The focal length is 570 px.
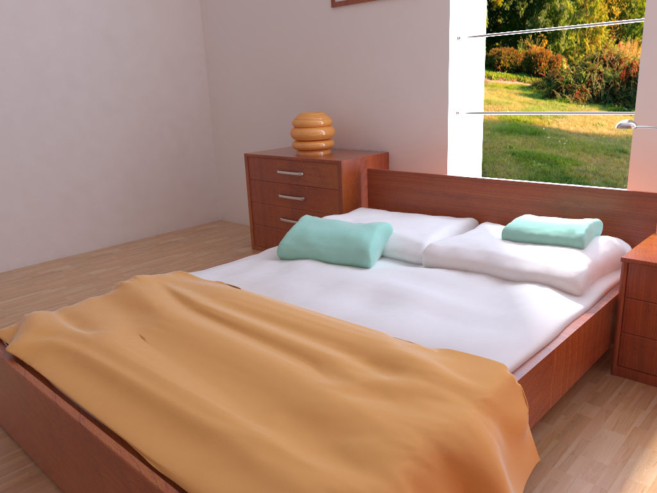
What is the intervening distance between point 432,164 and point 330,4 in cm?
114

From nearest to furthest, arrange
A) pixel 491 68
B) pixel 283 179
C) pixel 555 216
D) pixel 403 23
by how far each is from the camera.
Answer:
pixel 555 216 < pixel 403 23 < pixel 283 179 < pixel 491 68

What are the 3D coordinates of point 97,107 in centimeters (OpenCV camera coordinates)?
(-151, -91, 371)

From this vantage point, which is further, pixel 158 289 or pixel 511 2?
pixel 511 2

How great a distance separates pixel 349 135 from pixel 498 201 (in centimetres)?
116

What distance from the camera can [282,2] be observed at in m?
3.58

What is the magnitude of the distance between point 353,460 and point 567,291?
3.70 feet

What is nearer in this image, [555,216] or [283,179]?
[555,216]

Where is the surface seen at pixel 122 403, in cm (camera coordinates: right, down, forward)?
(-48, 37, 133)

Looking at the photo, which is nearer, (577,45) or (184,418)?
(184,418)

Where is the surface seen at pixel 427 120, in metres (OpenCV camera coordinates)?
(0.53, -0.68, 3.06)

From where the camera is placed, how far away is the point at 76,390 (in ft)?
4.63

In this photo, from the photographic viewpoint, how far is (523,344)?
1547 millimetres

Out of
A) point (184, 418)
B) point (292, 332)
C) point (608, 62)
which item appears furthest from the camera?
point (608, 62)

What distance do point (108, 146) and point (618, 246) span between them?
10.3 feet

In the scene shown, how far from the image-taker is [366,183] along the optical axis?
125 inches

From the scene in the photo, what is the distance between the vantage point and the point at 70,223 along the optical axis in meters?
3.70

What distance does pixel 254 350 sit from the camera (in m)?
1.50

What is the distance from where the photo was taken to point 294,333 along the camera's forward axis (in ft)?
5.28

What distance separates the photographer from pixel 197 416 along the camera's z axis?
4.01 ft

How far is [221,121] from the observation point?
4289 mm

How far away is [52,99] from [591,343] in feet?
10.8

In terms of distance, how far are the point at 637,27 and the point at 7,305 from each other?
4453mm
